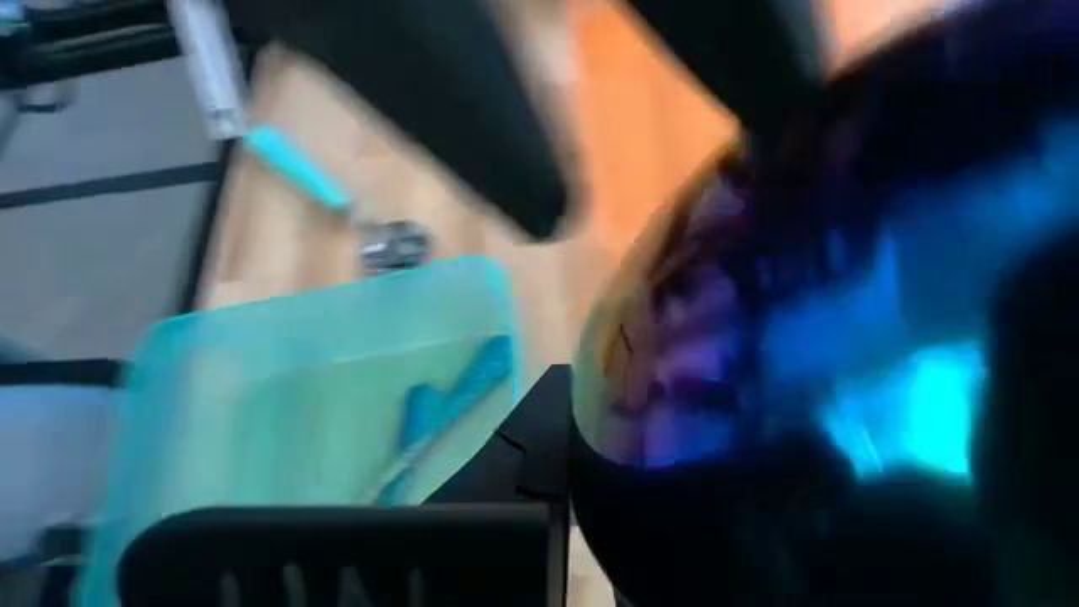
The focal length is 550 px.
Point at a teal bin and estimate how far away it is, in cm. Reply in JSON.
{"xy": [275, 380], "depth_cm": 31.2}
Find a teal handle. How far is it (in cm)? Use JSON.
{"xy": [263, 140], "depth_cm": 38.7}
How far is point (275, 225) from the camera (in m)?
0.362
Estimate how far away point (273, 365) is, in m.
0.312
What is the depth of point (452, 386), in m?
0.293
